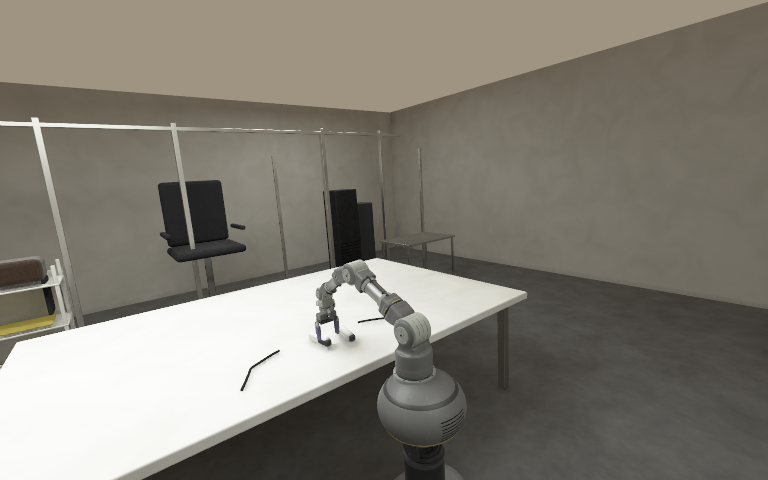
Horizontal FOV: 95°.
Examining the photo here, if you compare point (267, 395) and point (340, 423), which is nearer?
point (267, 395)

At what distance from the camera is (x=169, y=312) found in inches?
99.87

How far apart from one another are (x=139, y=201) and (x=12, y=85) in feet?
5.971

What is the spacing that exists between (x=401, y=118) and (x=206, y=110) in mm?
3760

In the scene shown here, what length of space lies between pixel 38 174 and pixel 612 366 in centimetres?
665.9

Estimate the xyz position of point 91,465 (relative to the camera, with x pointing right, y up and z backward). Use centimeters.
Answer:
(-94.3, -72.7, -113.9)

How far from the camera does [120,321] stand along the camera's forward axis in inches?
95.26

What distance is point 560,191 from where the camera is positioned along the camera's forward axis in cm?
514.1

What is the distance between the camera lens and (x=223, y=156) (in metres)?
5.778

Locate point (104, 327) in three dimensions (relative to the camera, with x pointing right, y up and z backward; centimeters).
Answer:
(-184.1, -57.6, -232.8)

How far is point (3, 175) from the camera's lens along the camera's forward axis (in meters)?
4.280

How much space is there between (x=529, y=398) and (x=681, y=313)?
8.000 feet

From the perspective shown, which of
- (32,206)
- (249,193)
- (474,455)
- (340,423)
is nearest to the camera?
(474,455)

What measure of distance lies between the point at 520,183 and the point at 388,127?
11.149 feet

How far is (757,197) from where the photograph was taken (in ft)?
11.810

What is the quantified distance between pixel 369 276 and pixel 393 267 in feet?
6.352

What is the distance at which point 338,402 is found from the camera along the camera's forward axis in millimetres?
2582

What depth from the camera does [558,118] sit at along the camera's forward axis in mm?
5004

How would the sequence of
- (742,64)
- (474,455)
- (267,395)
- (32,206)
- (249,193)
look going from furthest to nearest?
(249,193)
(32,206)
(742,64)
(474,455)
(267,395)

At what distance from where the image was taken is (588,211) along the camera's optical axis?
16.026ft

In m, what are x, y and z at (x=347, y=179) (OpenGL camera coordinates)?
(-0.751, 1.245, -7.275)

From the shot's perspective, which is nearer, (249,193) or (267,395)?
(267,395)

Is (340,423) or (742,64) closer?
(340,423)
